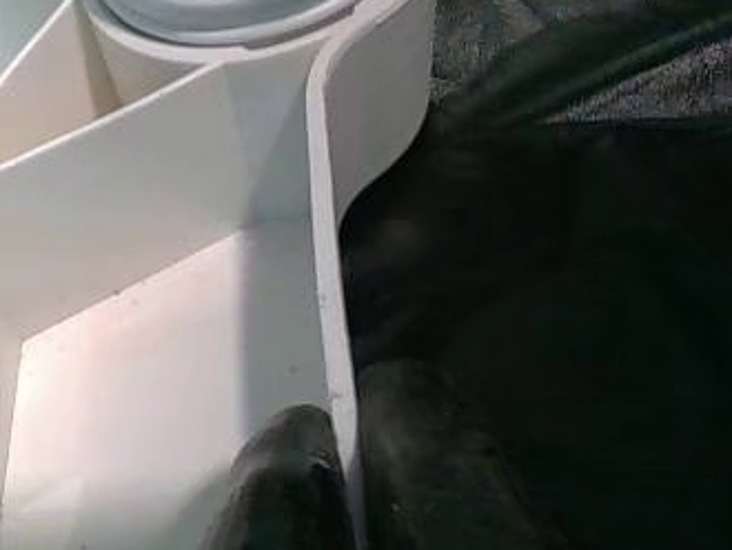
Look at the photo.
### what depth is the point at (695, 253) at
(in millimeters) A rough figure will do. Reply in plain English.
Roughly 145 mm.

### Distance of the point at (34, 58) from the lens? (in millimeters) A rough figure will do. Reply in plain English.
Around 160 mm.

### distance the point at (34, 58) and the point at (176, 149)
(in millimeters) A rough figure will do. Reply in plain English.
approx 38 mm

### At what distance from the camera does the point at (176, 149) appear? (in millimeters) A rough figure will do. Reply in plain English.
The depth is 146 mm.

